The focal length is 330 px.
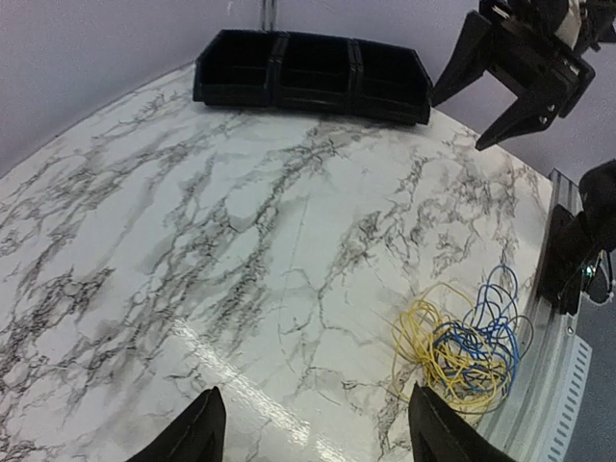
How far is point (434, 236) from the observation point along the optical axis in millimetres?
366

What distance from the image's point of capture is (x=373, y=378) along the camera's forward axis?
10.51 inches

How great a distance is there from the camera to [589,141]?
1.390 feet

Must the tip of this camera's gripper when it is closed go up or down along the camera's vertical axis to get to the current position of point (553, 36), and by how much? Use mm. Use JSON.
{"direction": "up", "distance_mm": 193}

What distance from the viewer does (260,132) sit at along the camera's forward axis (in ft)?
1.46

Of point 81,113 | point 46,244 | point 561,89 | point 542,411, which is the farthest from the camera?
point 81,113

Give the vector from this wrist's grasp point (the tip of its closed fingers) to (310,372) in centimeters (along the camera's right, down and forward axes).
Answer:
(-0.4, 6.4, 17.4)

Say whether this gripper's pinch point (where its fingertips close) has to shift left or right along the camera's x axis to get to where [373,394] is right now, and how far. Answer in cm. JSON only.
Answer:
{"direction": "right", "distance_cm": 5.1}

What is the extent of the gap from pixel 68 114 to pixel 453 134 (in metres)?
0.68

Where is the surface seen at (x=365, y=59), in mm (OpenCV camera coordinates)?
(92, -322, 524)

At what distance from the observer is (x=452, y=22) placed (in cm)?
45.8

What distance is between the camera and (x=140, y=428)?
0.712ft

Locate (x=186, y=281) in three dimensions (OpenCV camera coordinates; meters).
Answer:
(-0.126, 0.044, 0.303)

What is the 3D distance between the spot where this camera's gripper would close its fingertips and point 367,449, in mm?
190

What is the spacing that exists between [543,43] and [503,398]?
1.030 feet

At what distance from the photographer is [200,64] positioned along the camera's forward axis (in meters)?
0.42

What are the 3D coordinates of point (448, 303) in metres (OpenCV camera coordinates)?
(0.140, 0.069, 0.317)

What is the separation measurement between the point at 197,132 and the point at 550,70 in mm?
430

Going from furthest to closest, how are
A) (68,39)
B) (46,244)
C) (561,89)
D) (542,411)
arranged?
(68,39) > (46,244) > (542,411) > (561,89)

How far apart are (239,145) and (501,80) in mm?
331

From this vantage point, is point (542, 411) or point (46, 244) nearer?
point (542, 411)

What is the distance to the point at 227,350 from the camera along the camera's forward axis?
26.9 centimetres

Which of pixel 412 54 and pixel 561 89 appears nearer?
pixel 561 89

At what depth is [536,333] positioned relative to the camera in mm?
304

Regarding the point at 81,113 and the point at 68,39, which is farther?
the point at 81,113

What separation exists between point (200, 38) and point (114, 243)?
0.50 meters

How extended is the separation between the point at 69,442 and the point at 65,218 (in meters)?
0.26
